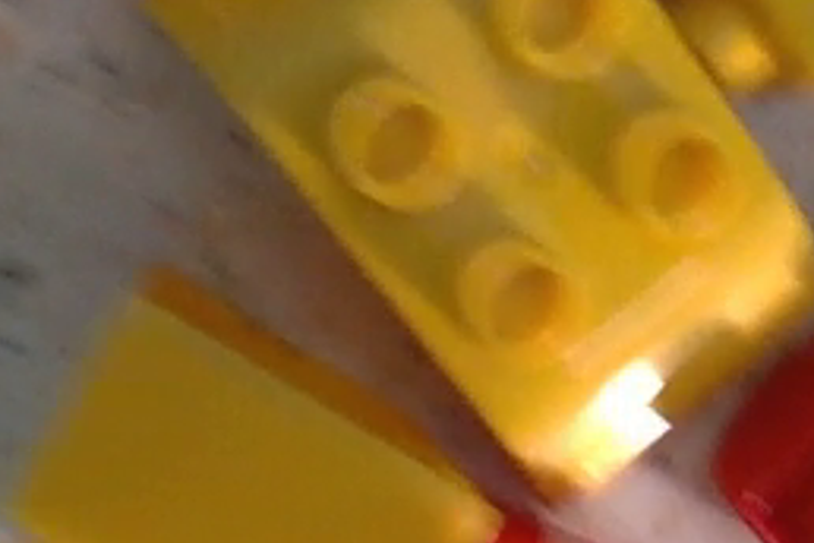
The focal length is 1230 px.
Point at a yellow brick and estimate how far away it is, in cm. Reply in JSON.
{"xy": [222, 478], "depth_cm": 9.0}
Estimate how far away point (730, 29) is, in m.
0.105
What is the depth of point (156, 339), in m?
0.088
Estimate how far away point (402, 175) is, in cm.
9.8
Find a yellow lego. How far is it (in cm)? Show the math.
Position in the image: (418, 14)
Endpoints: (349, 247), (652, 0)
Size in the image = √((652 - 349)² + (247 - 0)²) = 391 px
Physical size ≈ 3.1 cm
Depth = focal length · physical size / size in the image = 1230 · 3.1 / 391 = 9.8 cm
